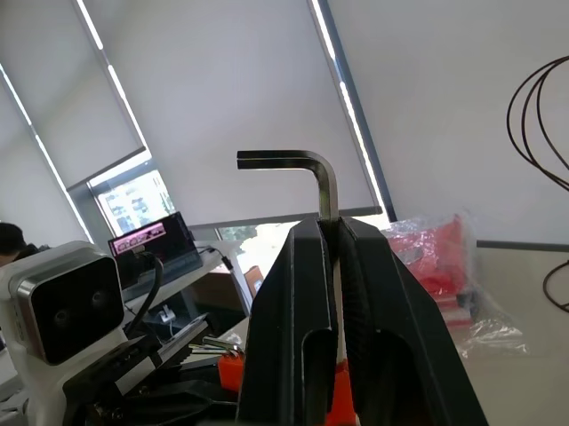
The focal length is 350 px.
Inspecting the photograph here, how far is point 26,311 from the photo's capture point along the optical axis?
14.1cm

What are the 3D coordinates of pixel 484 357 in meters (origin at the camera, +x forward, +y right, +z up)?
(0.400, 0.234, -0.165)

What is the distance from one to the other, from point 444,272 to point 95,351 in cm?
45.5

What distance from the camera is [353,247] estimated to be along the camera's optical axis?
3.07 inches

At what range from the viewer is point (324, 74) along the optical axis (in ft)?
3.204

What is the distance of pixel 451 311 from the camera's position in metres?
0.460

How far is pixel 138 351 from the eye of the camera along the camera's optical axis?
166 millimetres

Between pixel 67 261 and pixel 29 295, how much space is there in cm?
2.2

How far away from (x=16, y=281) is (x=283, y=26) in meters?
1.025

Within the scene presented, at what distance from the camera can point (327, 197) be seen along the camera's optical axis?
0.098 meters

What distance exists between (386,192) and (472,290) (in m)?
0.585

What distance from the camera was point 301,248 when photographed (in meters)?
0.076

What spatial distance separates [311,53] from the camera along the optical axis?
97.3cm

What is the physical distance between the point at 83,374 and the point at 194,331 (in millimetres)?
60

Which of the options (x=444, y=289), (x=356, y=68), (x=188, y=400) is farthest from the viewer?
(x=356, y=68)

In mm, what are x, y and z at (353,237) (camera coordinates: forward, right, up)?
(81, 17, -6)

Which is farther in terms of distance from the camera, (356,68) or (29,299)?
(356,68)

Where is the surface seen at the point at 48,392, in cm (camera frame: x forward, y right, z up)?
(15.2, -10.2, -7.9)

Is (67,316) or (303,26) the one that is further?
(303,26)

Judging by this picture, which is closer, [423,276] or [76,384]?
[76,384]

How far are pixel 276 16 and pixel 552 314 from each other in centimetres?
95.5

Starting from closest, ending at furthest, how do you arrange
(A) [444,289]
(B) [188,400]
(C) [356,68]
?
(B) [188,400], (A) [444,289], (C) [356,68]

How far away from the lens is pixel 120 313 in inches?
6.84
